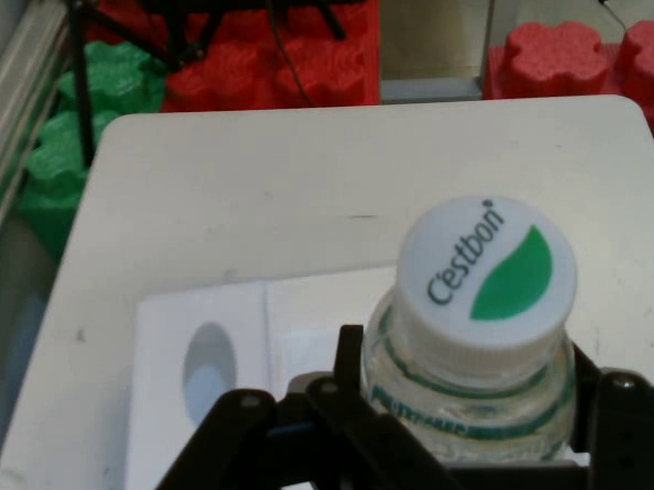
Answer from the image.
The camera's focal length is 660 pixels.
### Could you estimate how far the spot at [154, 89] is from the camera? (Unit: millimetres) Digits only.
971

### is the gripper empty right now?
no, it's holding something

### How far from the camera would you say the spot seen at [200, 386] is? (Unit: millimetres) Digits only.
558

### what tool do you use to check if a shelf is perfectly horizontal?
a spirit level

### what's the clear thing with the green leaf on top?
a water bottle

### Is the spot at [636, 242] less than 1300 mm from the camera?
Yes.

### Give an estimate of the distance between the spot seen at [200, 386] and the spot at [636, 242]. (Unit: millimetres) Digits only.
415

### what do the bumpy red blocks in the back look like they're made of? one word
plastic

